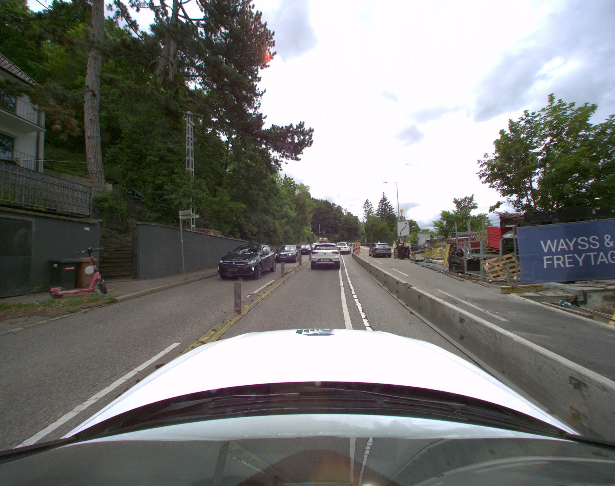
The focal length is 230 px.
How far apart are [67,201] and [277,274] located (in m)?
7.87

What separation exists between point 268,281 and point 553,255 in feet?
31.6

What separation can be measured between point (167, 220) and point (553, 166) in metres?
18.1

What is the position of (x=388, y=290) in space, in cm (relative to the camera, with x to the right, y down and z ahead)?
(244, 152, 729)

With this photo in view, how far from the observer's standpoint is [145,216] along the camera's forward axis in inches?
513

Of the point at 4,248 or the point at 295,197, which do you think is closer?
the point at 4,248

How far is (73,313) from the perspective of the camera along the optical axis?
16.3 feet

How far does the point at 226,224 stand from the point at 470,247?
18424mm

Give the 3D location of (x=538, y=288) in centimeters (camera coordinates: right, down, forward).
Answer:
(690, 140, 699)

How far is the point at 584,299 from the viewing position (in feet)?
21.2

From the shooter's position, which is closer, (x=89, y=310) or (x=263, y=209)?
(x=89, y=310)

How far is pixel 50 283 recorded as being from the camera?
6654mm

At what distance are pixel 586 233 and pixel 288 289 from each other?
30.8ft

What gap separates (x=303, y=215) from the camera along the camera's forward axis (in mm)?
50962

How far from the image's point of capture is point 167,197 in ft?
34.5

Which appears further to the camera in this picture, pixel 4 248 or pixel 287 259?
pixel 287 259

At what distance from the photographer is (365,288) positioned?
7783mm

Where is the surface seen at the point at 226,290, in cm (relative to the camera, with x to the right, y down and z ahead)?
(-279, 158, 752)

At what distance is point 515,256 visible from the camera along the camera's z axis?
24.0 feet

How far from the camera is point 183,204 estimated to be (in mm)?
11163

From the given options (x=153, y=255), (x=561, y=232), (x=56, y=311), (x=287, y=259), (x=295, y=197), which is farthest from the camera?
(x=295, y=197)

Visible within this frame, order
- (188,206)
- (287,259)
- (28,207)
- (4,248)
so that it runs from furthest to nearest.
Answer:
(287,259), (188,206), (28,207), (4,248)

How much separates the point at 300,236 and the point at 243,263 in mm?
37718
